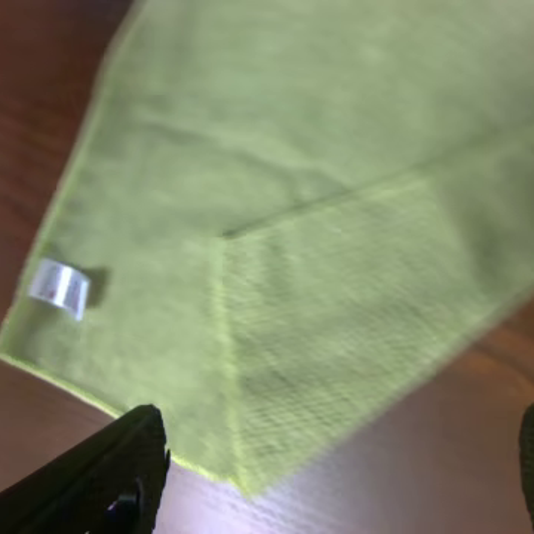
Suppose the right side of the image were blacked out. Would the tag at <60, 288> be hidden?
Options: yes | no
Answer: no
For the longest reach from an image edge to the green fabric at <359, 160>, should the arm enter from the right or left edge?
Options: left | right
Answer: left
